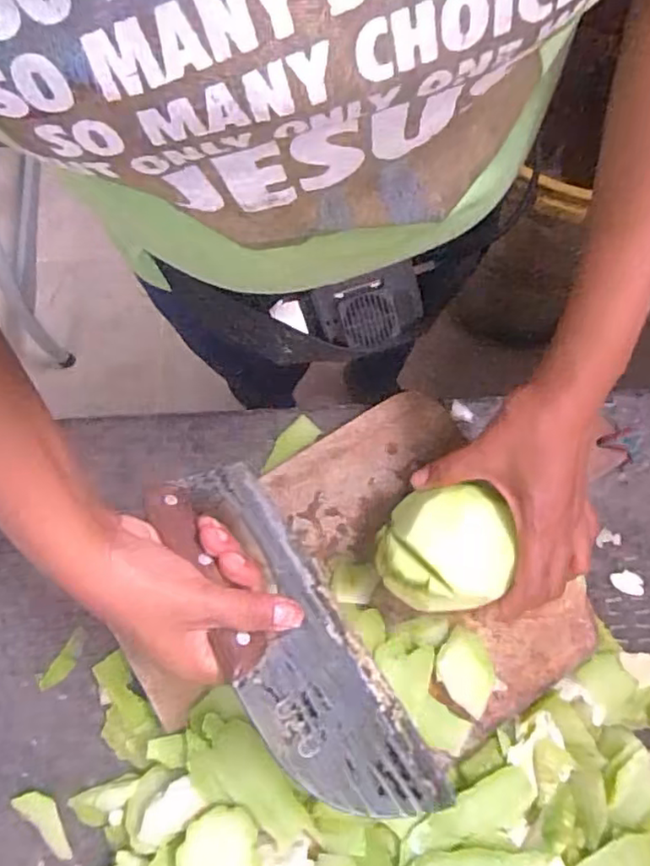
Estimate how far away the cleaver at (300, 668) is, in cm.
34.8
